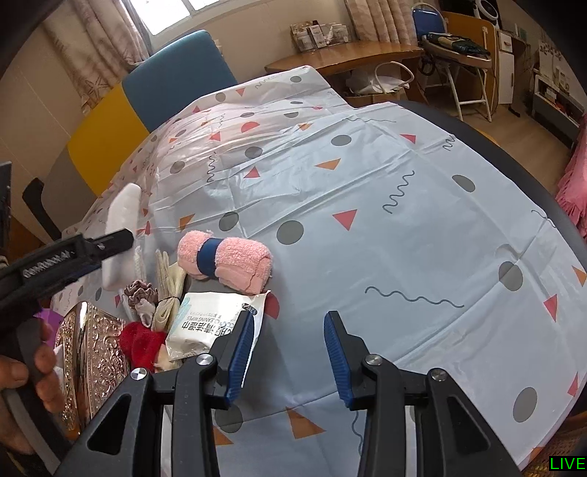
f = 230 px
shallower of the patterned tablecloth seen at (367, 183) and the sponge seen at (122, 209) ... The sponge.
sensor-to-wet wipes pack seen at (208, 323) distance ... 178mm.
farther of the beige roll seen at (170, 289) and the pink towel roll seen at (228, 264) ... The beige roll.
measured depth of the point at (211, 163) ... 344mm.
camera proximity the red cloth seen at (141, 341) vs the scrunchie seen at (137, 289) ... The red cloth.
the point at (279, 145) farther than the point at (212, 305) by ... 153mm.
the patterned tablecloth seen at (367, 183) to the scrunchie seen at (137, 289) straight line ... 310mm.
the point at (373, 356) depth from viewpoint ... 81mm.
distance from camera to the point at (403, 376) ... 72mm.
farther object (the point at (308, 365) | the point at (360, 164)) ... The point at (360, 164).
